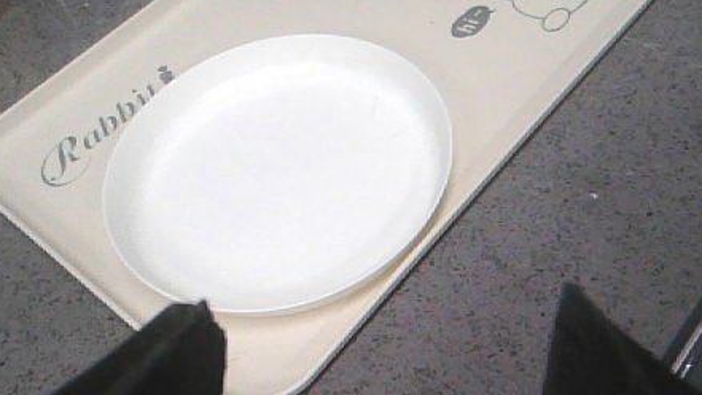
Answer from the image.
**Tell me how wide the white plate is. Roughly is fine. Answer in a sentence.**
I'd put it at 182 millimetres.

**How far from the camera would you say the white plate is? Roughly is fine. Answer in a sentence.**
The depth is 420 millimetres.

